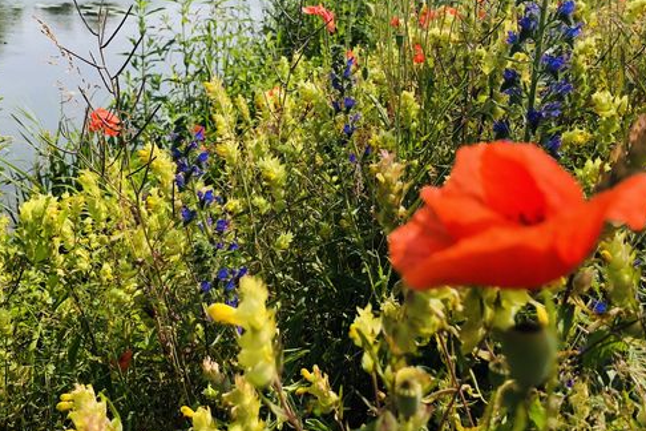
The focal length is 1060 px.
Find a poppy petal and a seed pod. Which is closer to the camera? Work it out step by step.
Poppy petal: pixel (492, 261), depth ≈ 27.3 cm
Seed pod: pixel (529, 353), depth ≈ 30.9 cm
Comparison: 27.3 < 30.9
Closer to the camera: poppy petal
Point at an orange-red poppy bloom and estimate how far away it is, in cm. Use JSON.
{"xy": [511, 221], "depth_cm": 29.5}
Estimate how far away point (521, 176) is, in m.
0.303
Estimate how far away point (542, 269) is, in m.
0.278
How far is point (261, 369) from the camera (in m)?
0.379
